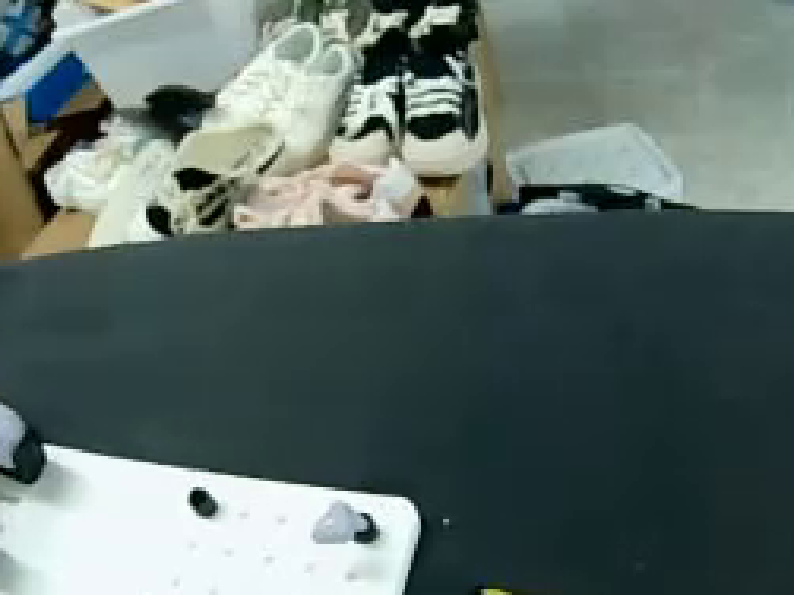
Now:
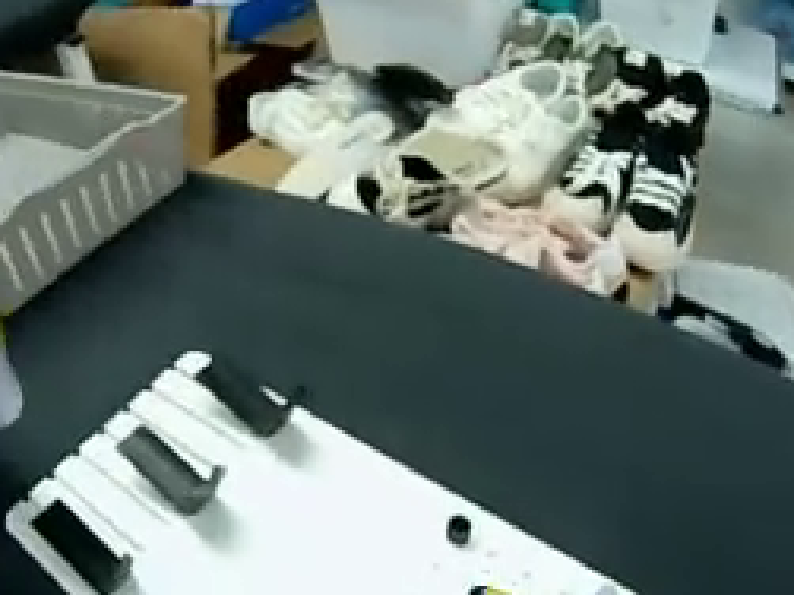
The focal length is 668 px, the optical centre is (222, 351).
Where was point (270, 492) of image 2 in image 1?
[54, 534]
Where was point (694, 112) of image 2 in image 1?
[457, 10]
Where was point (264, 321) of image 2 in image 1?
[38, 383]
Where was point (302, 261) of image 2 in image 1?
[56, 312]
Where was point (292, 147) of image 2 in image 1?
[91, 204]
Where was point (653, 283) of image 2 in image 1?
[461, 186]
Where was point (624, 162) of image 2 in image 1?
[392, 87]
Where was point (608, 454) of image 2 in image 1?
[356, 374]
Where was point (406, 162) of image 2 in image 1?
[180, 177]
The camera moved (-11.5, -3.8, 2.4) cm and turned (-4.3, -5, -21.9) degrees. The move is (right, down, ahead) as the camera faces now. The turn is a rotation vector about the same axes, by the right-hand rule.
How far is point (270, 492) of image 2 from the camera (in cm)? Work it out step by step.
Match in image 1: (54, 534)
Lens distortion: too large to triangulate
Depth ≈ 33.7 cm
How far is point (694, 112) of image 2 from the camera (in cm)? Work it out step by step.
Match in image 1: (457, 10)
Lens distortion: too large to triangulate
Depth ≈ 86.1 cm
